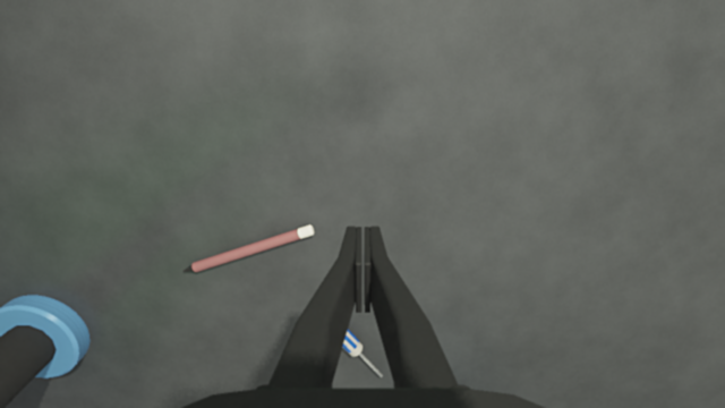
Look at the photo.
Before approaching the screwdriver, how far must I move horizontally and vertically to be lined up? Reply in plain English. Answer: In the wrist camera view, aligning the jaws with the screwdriver takes a move of 7 mm left and 212 mm down.
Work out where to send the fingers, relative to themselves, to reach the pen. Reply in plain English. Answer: Reaching the pen means the fingers travel 104 mm left, 101 mm down and 181 mm forward.
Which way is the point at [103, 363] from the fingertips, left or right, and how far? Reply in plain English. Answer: The left-right offset of the point at [103, 363] with respect to the end effector is 280 mm left.
